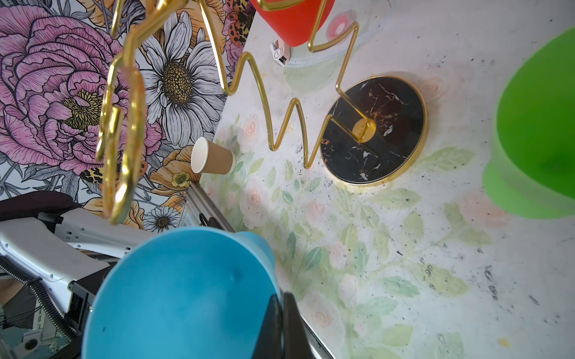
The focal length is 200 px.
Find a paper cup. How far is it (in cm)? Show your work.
Position in the image: (212, 159)
Edge pixels: (205, 172), (219, 145)
Size in the image = √((219 - 205)² + (172 - 145)²) = 30 px
True size ≈ 7.3 cm
Distance from the camera = focal length · true size / size in the image = 200 · 7.3 / 30 = 48.7 cm
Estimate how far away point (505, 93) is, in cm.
10.4
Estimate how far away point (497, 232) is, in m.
0.212
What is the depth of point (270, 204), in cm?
44.8
